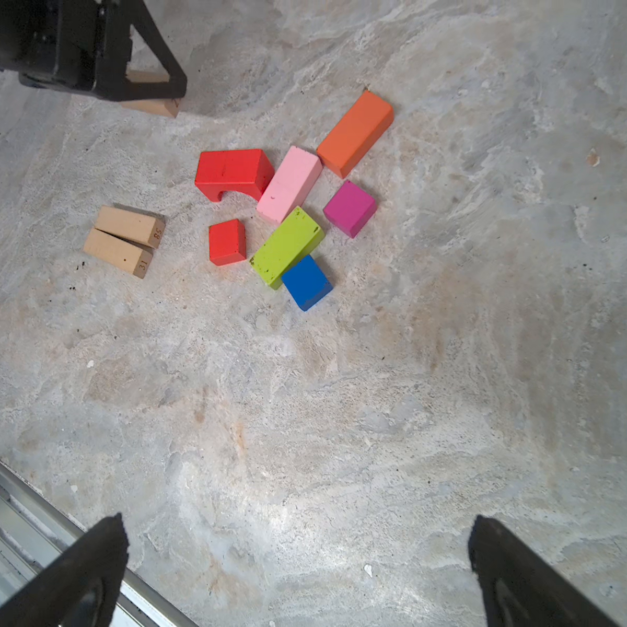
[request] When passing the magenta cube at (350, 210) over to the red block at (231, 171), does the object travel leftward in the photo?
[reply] Yes.
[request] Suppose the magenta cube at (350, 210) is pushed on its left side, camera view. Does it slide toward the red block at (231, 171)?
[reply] No.
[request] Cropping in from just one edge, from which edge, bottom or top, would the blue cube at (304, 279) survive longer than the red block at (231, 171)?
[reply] Top.
